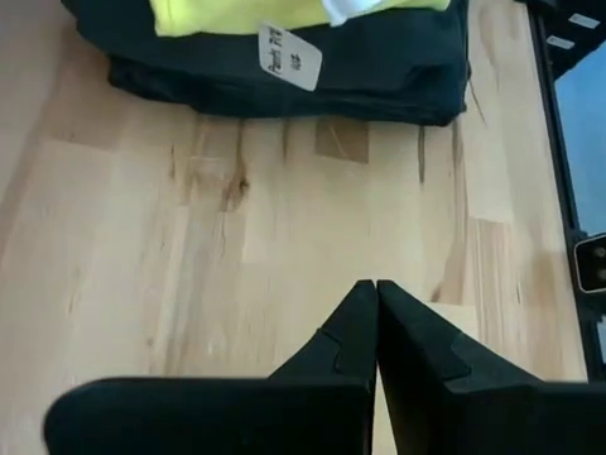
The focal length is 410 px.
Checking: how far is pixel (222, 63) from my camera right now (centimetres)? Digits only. 23.6
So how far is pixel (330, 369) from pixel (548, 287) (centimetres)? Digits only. 32.0
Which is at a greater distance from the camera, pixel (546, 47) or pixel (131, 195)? pixel (546, 47)
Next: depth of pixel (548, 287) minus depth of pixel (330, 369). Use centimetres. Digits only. 25.4
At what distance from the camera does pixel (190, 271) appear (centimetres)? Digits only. 25.2
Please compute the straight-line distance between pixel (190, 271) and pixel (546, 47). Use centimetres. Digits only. 42.3
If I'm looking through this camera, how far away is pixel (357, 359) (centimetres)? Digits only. 6.4
